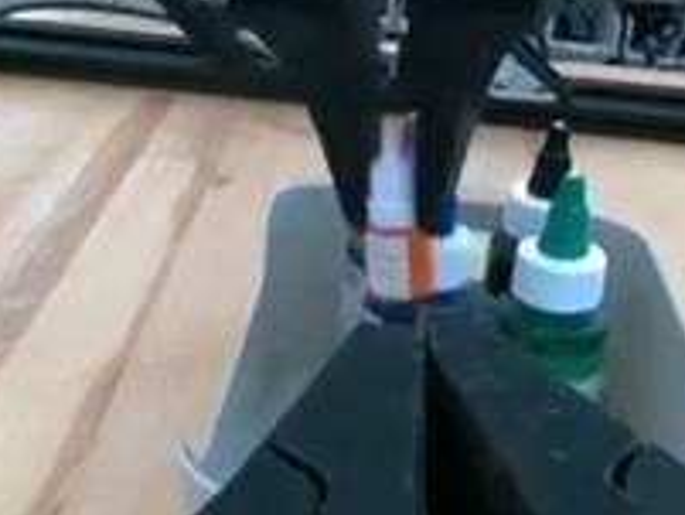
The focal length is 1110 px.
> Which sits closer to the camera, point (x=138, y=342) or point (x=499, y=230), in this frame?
point (x=499, y=230)
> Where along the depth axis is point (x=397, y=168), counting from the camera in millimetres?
319 millimetres
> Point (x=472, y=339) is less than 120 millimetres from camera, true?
yep
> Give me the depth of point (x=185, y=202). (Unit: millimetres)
592 millimetres
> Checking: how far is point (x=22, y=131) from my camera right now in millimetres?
663 millimetres
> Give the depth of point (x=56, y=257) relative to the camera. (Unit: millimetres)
521 millimetres
